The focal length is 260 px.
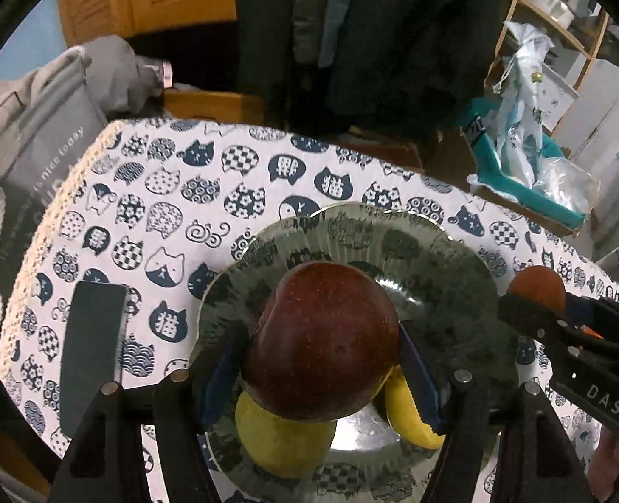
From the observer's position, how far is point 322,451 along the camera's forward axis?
4.76 inches

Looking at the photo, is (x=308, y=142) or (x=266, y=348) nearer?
(x=266, y=348)

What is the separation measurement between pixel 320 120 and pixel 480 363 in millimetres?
649

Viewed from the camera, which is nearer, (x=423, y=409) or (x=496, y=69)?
(x=423, y=409)

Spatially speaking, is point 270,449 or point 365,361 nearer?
point 365,361

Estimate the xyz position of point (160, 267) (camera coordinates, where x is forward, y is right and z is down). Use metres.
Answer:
(0.214, -0.139, 0.015)

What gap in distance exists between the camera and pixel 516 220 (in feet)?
0.792

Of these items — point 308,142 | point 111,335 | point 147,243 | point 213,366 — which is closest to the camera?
point 213,366

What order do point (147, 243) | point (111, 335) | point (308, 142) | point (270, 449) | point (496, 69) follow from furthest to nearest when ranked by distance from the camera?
point (496, 69) > point (308, 142) > point (147, 243) > point (111, 335) > point (270, 449)

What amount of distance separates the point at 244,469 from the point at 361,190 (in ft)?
0.843

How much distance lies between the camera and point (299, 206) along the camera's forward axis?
242 mm

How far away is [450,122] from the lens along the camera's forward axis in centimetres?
45.1

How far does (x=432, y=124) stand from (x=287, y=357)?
0.596 m

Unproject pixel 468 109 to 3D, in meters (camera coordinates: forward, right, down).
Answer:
(0.400, 0.321, -0.293)

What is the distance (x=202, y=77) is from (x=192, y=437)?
0.852 metres

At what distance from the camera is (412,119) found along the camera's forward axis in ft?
1.676

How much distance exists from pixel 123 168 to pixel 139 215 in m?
0.075

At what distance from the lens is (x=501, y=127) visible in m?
0.360

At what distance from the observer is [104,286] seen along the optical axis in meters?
0.191

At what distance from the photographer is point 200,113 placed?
0.613 meters

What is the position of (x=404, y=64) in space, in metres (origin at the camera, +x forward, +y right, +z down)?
(0.377, 0.176, -0.357)

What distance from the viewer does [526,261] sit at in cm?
21.8

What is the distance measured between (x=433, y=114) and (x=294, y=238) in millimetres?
453
